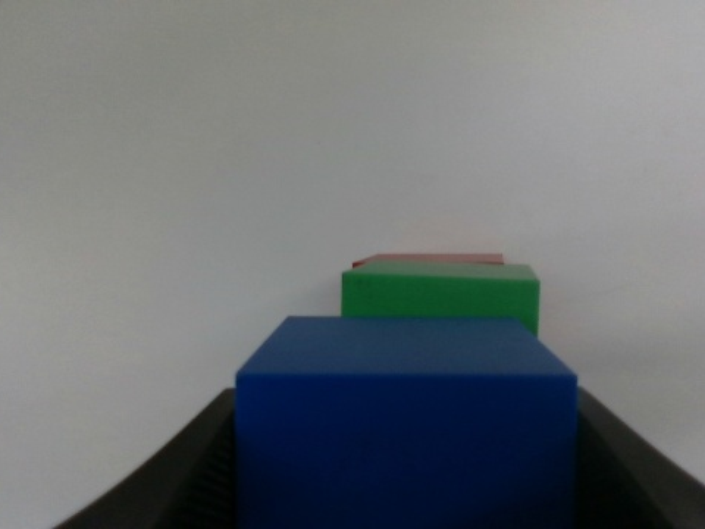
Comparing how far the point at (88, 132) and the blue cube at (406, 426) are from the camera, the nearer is the blue cube at (406, 426).
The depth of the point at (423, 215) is 25.9 centimeters.
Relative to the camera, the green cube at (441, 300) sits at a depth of 16.6 centimeters.
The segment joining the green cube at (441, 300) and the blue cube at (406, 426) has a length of 6.3 centimeters.
